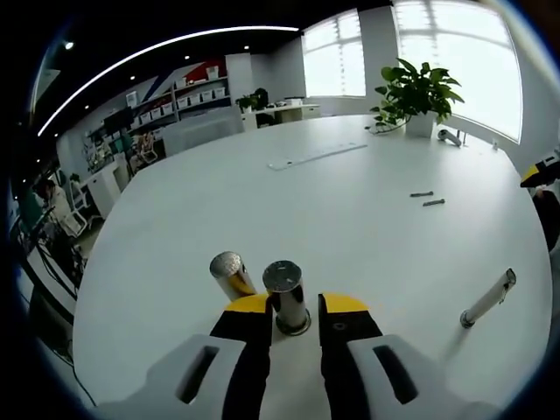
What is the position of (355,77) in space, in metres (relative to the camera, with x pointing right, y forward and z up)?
(1.064, 2.375, 2.304)

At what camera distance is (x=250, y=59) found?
3686 mm

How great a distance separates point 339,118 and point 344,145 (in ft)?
2.138

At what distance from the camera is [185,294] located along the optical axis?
146 millimetres

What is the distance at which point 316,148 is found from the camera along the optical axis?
1.540 feet

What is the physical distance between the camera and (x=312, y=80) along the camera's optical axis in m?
3.207

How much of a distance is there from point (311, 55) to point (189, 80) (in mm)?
3042

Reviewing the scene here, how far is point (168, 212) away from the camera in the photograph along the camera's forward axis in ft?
0.911

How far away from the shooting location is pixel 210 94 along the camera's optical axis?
3644 mm

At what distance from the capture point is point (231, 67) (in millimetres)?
3551

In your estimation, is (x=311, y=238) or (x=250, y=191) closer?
(x=311, y=238)

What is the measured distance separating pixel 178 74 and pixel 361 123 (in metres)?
5.048

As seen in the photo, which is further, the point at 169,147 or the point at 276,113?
the point at 276,113

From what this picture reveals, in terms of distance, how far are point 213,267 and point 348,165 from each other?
0.329 meters

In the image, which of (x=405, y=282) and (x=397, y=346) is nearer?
(x=397, y=346)

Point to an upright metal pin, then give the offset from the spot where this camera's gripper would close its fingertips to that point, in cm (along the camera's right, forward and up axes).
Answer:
[284, 293], offset (-0.7, -3.2, 2.0)

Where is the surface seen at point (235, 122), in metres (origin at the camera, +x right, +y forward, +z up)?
(-0.291, 0.843, 0.475)

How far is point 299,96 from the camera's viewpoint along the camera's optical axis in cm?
374.7
